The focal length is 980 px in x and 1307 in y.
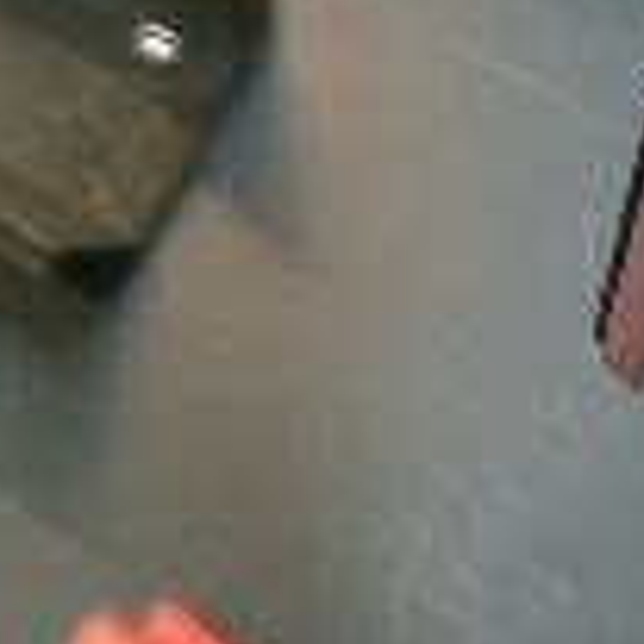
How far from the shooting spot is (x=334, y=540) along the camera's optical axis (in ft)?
0.78

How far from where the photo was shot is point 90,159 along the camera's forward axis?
0.27 m

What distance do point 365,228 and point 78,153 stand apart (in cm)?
8.1

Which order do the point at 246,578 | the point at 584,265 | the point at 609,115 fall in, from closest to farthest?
the point at 246,578 < the point at 584,265 < the point at 609,115

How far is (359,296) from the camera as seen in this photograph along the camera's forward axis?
264 mm

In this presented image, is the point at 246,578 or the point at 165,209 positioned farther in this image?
the point at 165,209

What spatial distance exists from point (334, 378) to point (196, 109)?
7.3 cm

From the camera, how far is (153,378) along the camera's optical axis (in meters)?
0.25

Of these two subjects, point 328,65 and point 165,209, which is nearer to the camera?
point 165,209

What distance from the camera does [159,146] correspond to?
0.27 meters

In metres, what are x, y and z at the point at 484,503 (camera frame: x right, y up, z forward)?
(0.040, -0.033, 0.241)

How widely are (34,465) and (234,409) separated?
5.0 centimetres

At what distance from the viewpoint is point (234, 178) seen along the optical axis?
27.9 centimetres

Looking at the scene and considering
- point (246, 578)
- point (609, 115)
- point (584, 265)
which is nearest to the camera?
point (246, 578)

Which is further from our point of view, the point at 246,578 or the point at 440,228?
the point at 440,228

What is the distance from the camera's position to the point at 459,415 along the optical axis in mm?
250

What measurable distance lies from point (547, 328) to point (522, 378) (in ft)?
0.05

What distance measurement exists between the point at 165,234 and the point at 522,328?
0.10 metres

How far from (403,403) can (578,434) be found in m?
0.04

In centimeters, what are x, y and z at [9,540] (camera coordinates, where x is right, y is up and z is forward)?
(-7.3, -3.9, 23.5)

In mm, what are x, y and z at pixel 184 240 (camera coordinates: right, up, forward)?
(-37, 17, 270)

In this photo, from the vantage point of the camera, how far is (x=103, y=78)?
283 millimetres

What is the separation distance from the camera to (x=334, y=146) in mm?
284
